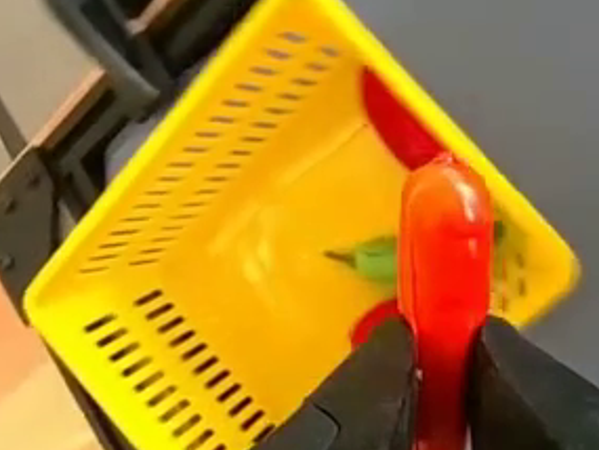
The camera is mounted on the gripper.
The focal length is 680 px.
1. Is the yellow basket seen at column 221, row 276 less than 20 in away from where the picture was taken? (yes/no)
Yes
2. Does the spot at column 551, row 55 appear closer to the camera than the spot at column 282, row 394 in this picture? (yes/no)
Yes
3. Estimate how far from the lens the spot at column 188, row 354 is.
Looks like 10.6 in.
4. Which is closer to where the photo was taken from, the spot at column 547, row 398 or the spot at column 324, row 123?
It looks like the spot at column 547, row 398 is nearer.
